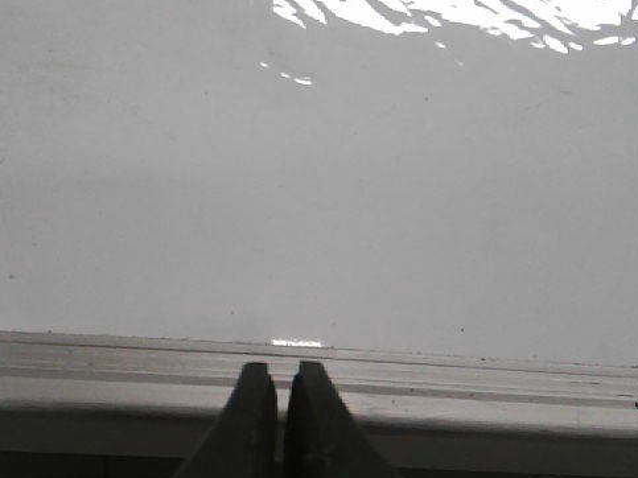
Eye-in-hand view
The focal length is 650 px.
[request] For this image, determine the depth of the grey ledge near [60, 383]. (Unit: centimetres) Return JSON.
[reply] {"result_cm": 17.3}
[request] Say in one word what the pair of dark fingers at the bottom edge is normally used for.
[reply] Gripping
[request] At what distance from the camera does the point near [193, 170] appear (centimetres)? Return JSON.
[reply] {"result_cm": 18.9}
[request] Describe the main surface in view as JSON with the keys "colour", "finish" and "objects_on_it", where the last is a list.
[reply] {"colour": "pale grey-white", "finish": "glossy, with small dark specks", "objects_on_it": []}
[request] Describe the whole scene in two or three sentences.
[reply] A plain, pale grey-white surface with a few small dark specks fills most of the view, with bright wavy reflections near the top. A lighter ridged edge runs across the lower part of the photo, with a dark area below it. Two dark gripper fingers reach up from the bottom, and nothing is held up in view above them.
